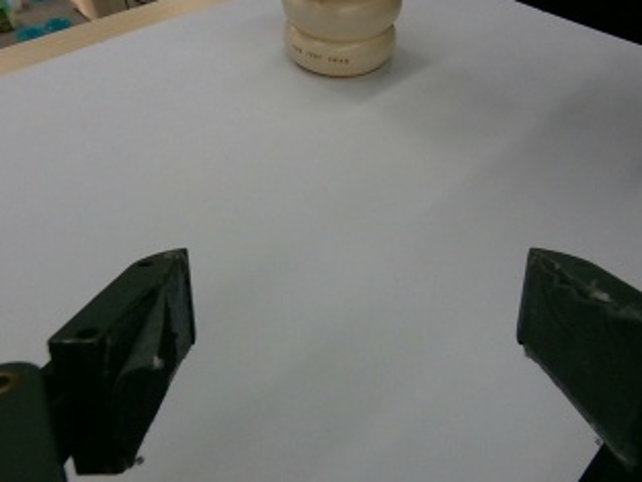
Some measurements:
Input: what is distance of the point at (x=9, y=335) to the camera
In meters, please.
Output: It's about 0.229 m away.
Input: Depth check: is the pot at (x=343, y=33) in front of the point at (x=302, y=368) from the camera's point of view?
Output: No.
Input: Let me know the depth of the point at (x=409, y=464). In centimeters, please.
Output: The camera is 19.6 cm from the point at (x=409, y=464).
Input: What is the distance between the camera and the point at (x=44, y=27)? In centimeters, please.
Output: Somewhere near 180.8 cm.
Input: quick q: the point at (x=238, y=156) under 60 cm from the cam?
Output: Yes.
